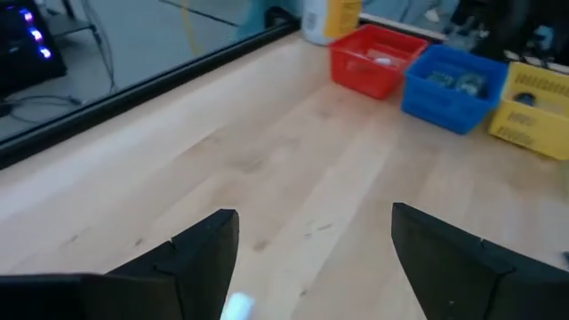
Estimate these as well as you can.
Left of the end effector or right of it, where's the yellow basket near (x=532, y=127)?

right

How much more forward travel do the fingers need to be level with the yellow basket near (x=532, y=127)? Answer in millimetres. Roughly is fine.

246 millimeters along the approach axis.

